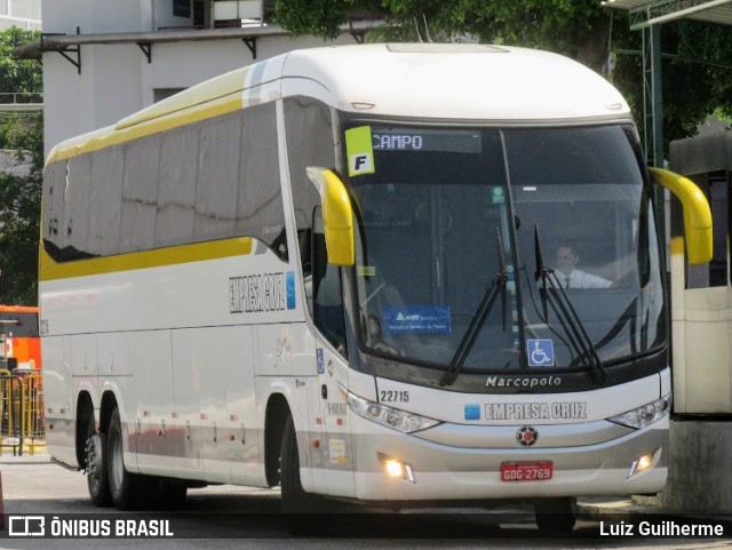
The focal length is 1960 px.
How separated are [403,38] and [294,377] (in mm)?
11374

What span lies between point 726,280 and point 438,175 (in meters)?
3.55

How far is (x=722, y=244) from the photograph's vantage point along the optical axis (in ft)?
53.8

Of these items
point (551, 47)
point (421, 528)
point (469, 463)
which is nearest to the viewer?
point (469, 463)

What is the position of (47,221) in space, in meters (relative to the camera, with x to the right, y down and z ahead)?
(-3.66, -0.62, 22.53)

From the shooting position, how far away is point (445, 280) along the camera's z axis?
13.6 meters

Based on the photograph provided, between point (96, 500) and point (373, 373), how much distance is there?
24.3ft

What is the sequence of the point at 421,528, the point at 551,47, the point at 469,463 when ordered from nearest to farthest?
the point at 469,463, the point at 421,528, the point at 551,47

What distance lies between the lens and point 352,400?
1354cm

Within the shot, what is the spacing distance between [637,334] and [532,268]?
0.90 meters

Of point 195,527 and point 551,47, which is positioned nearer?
point 195,527

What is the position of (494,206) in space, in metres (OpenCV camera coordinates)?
(0.91, -0.49, 13.91)

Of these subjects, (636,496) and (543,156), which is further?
(636,496)

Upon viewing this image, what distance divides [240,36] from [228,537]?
37.1 metres

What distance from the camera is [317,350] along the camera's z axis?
46.6ft

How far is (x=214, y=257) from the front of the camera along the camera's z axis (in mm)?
16594

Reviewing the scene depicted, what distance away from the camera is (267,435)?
15.4 meters

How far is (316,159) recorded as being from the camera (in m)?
14.3

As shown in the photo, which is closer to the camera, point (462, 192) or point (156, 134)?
point (462, 192)

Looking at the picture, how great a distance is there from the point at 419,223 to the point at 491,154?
798 millimetres

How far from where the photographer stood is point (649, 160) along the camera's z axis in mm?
18344

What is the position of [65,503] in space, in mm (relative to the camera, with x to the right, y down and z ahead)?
(-3188, 2429, 20828)

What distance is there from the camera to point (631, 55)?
24.0 meters
